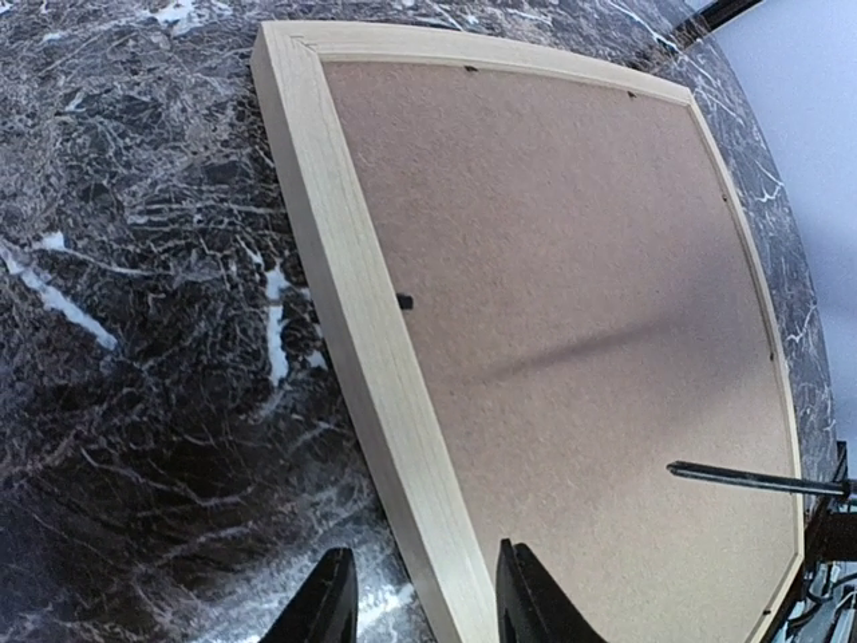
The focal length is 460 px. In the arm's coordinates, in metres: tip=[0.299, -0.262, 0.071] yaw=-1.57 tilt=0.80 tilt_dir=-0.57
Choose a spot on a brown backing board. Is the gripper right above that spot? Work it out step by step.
Brown backing board: pixel (557, 221)
Going straight down, the gripper lands at: (341, 521)
Gap right in the image ≈ 0.087 m
Gap up in the image ≈ 0.116 m
Image right, in the arm's axes = (cos(yaw), sin(yaw)) = (cos(-1.57), sin(-1.57)) = (0.001, -1.000)
Image up, in the arm's axes = (-sin(yaw), cos(yaw)) = (1.000, 0.001)
Move = gap right * image right + gap up * image up = 0.087 * (0.001, -1.000) + 0.116 * (1.000, 0.001) = (0.116, -0.087) m
New position = tip + move = (0.299, -0.262) + (0.116, -0.087) = (0.415, -0.349) m
Distance to move = sqrt(0.116^2 + (-0.087)^2) = 0.145 m
Lined up (within 0.02 m)? 0.145 >= 0.02, so no
